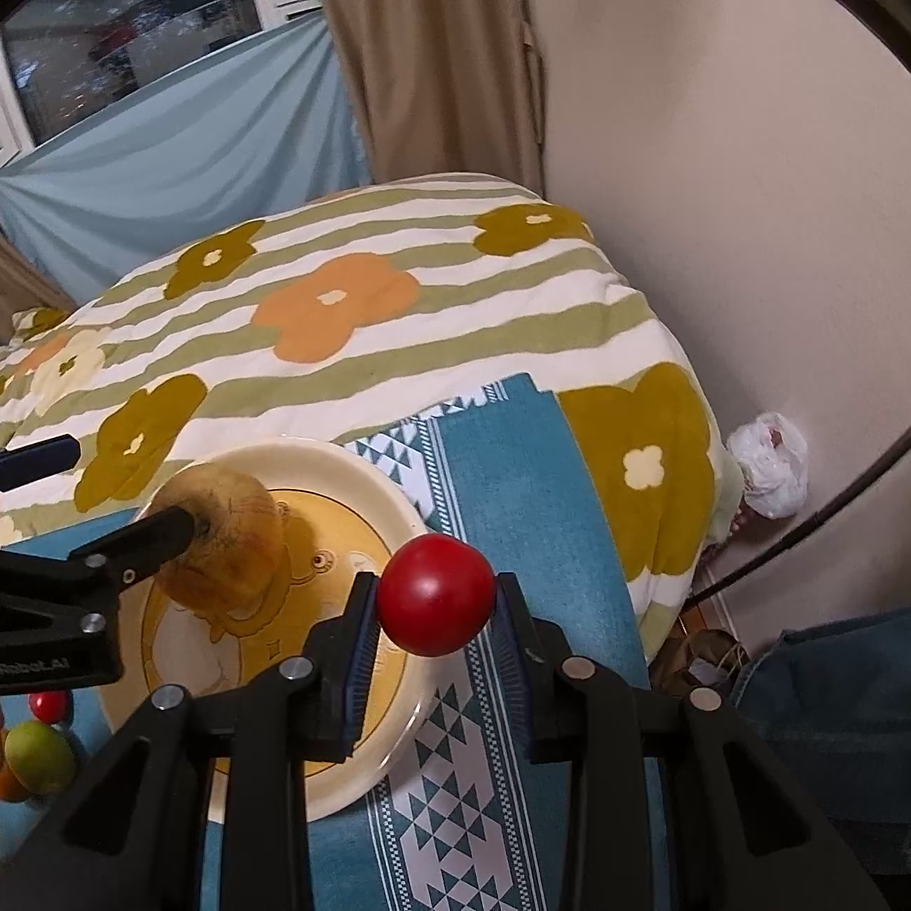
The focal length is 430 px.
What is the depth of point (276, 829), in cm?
3.8
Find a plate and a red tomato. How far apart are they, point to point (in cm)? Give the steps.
Plate: pixel (362, 467), depth ~ 21.0 cm
Red tomato: pixel (436, 594), depth ~ 10.2 cm
Offset in the image plane ~ 4.9 cm
Depth offset = 21.0 - 10.2 = 10.8 cm
Distance = sqrt(offset in the image plane**2 + depth offset**2) = sqrt(4.9**2 + 10.8**2) = 11.9 cm
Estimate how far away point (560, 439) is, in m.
0.234
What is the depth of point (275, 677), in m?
0.070
